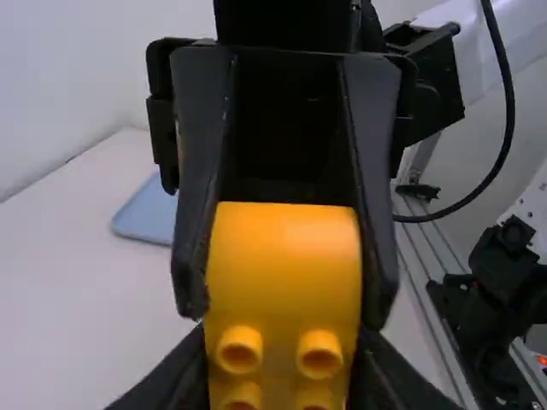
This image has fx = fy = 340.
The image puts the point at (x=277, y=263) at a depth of seven centimetres.
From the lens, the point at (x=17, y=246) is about forty-six centimetres away.
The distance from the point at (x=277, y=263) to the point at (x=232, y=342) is two centimetres.
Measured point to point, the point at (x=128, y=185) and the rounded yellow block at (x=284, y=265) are sixty-seven centimetres apart.
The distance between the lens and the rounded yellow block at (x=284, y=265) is seven centimetres.
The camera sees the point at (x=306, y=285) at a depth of seven centimetres.
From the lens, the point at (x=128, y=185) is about sixty-six centimetres away.
